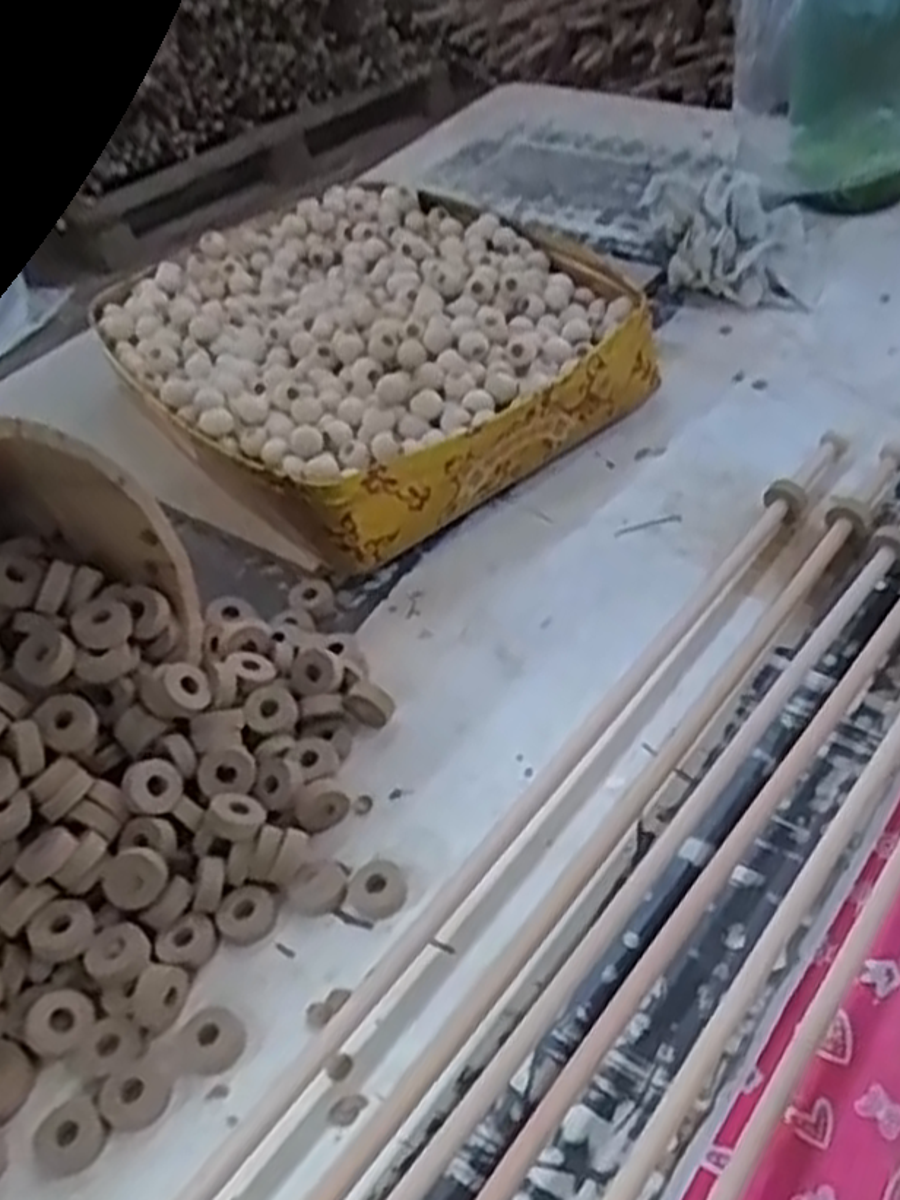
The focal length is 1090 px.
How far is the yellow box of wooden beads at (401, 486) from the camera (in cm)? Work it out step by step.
Edge pixels: (135, 404), (653, 336)
Real size: about 37.1 cm
Size in pixels = sqrt((653 - 135)^2 + (404 - 336)^2) = 522 px
Depth = focal length * real size / size in pixels = 1090 * 37.1 / 522 = 77.5 cm
